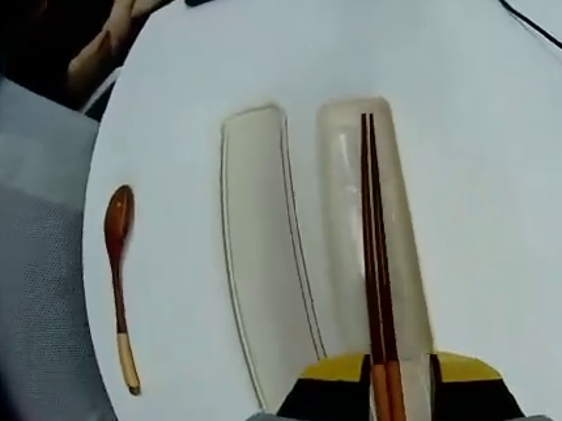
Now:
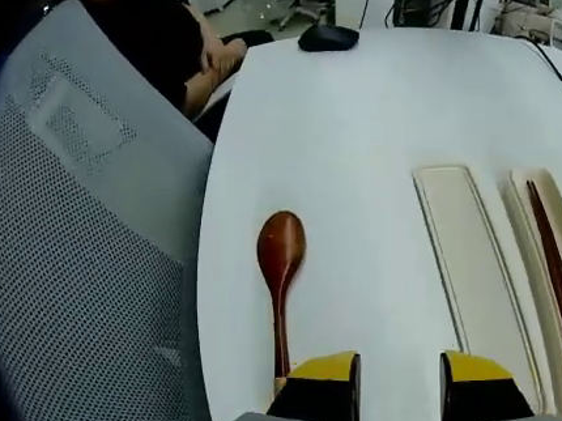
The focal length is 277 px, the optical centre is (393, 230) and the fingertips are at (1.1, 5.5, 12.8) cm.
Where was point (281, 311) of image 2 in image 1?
[117, 280]
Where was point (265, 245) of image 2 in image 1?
[109, 221]
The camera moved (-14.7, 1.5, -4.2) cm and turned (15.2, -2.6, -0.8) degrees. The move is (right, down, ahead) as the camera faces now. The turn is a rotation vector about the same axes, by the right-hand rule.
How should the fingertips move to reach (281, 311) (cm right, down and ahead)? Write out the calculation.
Same point in image 1: (117, 280)
Lens distortion: too large to triangulate
Depth ≈ 17.8 cm
Right of the camera ≈ -7.9 cm
Down from the camera ≈ 5.7 cm
From the fingertips = (right, down, depth) - fingertips = (-7.9, 5.7, 17.8) - (1.1, 5.5, 12.8) = (-9.0, 0.2, 5.0) cm
Would closing now pinch that exact spot? no
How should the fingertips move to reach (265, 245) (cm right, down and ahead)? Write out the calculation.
Same point in image 1: (109, 221)
Lens distortion: too large to triangulate
Depth ≈ 19.4 cm
Right of the camera ≈ -9.7 cm
Down from the camera ≈ 1.1 cm
From the fingertips = (right, down, depth) - fingertips = (-9.7, 1.1, 19.4) - (1.1, 5.5, 12.8) = (-10.8, -4.4, 6.6) cm
Would closing now pinch that exact spot? no
